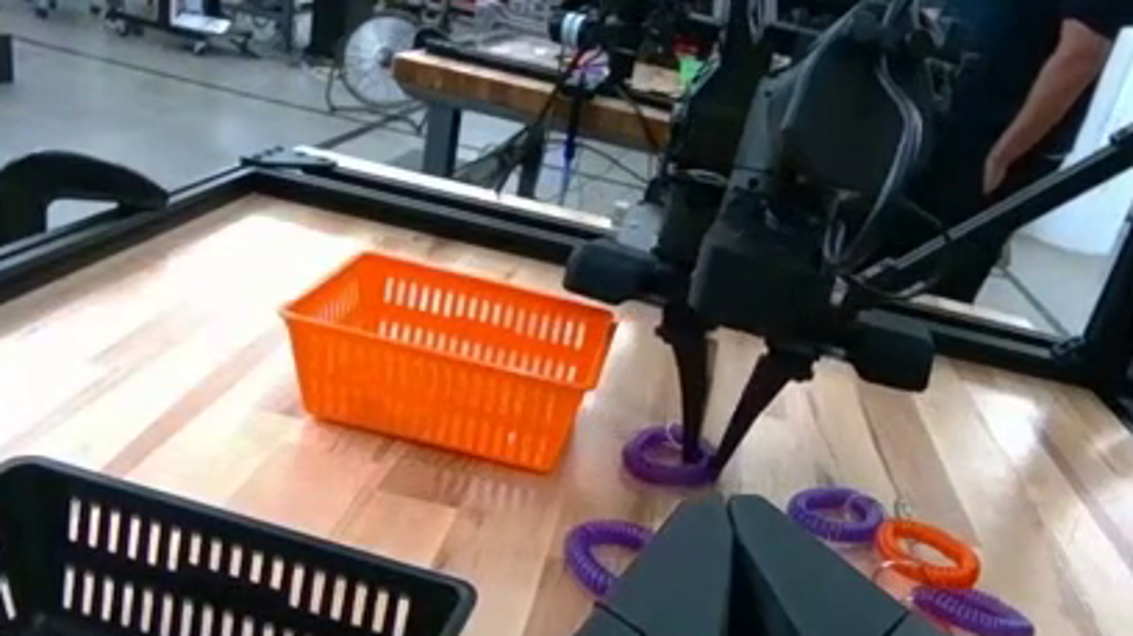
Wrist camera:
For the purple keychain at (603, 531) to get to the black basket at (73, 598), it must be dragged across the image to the left.
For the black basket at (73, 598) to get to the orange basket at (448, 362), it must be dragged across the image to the right.
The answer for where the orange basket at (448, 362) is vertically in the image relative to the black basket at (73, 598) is up.
